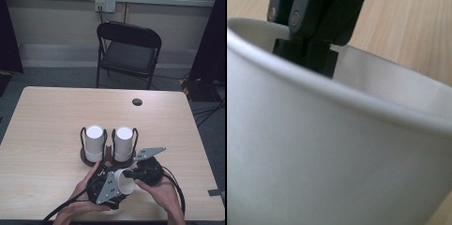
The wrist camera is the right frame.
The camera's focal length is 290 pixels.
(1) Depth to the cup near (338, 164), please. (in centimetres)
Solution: Looks like 5.0 centimeters.
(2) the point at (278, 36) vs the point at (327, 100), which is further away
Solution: The farther one is the point at (278, 36).
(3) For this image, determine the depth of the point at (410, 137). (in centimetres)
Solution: I'd say 4.9 centimeters.
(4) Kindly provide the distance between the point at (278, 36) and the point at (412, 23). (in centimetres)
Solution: Roughly 18.9 centimeters in a straight line.
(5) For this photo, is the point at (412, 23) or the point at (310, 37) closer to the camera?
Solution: Closer: the point at (310, 37)
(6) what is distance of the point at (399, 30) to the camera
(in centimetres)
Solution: 26.0 centimeters from the camera.
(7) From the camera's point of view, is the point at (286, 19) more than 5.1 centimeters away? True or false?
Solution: true
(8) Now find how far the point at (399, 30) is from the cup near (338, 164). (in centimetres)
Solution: Approximately 23.1 centimeters.
